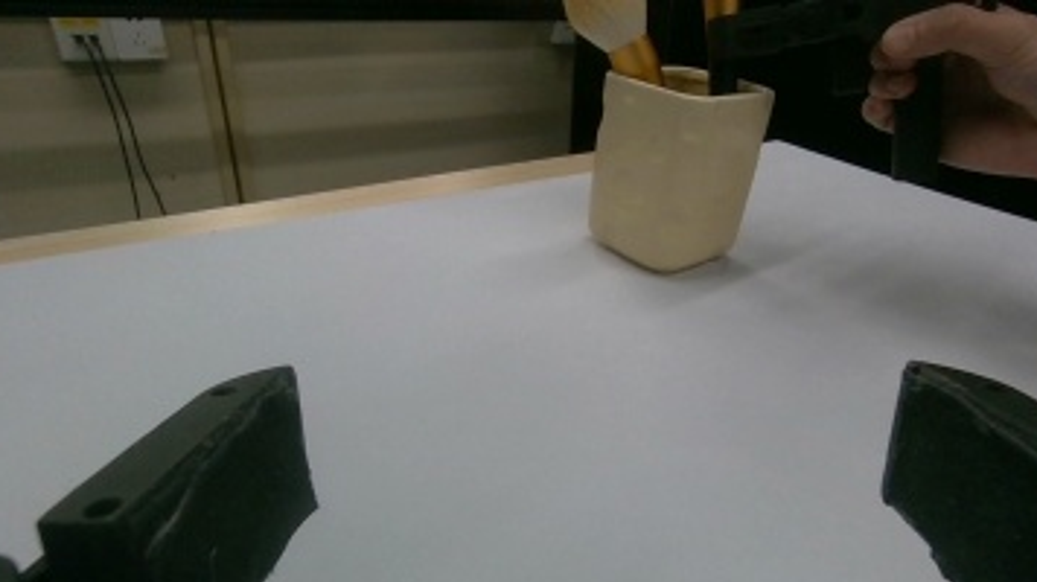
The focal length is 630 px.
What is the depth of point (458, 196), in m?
0.489
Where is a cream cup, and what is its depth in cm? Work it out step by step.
Pixel: (674, 173)
Endpoints: (594, 151), (750, 188)
Size in the image = sqrt((750 - 594)**2 + (188 - 151)**2) = 160 px
Actual size ~ 10.0 cm
Distance from the camera = focal length * actual size / size in the image = 630 * 10.0 / 160 = 39.4 cm
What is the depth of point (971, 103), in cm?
34.8
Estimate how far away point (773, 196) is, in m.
0.550
